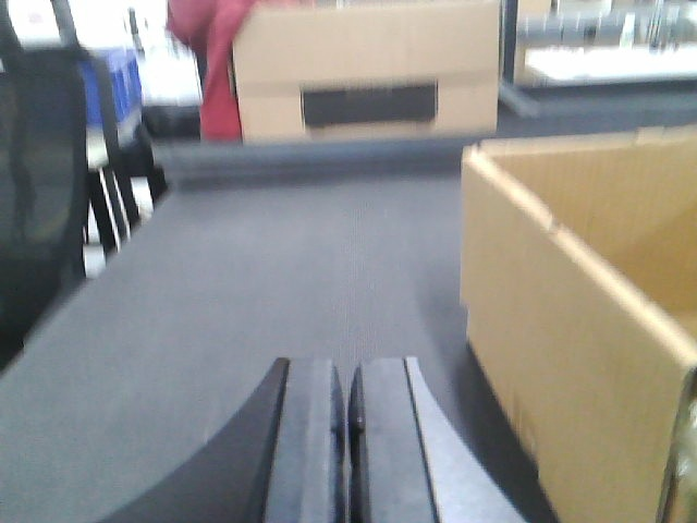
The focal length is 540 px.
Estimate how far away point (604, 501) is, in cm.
28.1
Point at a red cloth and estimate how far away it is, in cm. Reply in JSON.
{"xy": [207, 24], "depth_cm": 91.3}
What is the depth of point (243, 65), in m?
0.898
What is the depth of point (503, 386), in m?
0.433
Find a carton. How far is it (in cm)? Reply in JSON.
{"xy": [374, 70], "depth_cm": 90.6}
